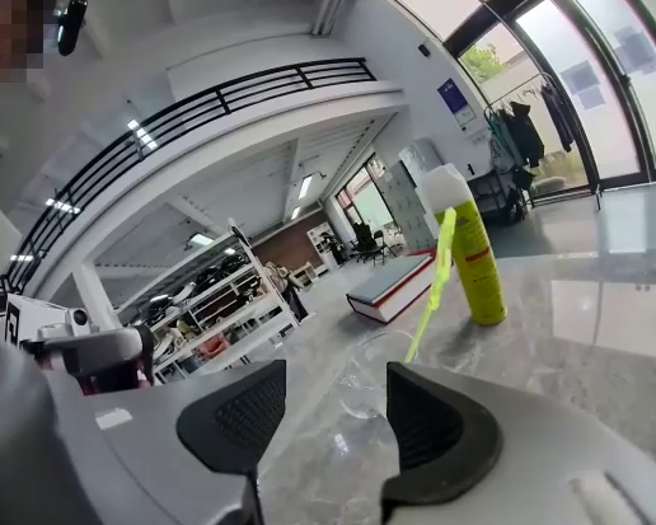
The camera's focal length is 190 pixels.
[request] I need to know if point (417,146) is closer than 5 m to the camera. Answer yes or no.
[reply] Yes
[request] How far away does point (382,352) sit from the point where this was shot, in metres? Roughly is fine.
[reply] About 0.3 m.
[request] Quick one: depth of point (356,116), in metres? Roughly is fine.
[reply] Roughly 2.5 m.
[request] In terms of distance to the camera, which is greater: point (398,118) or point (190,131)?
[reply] I think point (398,118).
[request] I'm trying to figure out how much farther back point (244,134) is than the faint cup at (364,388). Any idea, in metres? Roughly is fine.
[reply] Just about 1.7 m.
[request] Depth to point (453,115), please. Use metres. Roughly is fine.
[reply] 2.1 m.
